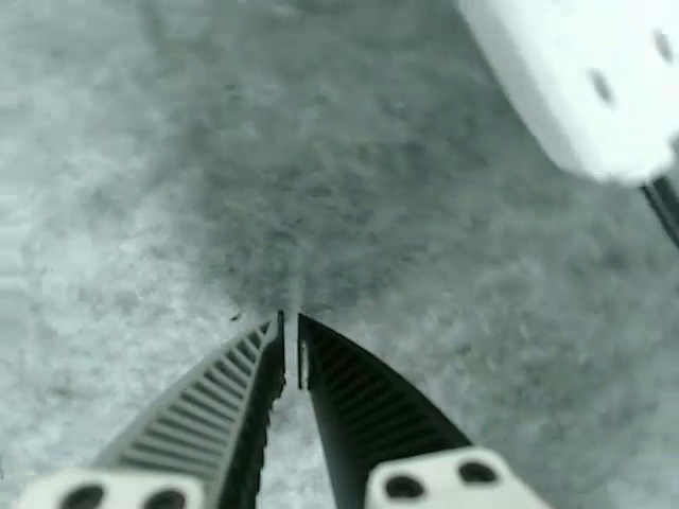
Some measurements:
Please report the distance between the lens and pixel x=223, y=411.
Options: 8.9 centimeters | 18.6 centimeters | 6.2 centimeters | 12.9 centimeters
8.9 centimeters
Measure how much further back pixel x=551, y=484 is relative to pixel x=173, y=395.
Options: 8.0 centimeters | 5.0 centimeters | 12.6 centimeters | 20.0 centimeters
5.0 centimeters
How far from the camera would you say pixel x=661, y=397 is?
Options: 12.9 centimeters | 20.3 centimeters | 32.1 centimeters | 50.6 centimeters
12.9 centimeters
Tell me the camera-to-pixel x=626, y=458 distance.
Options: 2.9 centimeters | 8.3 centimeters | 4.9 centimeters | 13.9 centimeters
13.9 centimeters
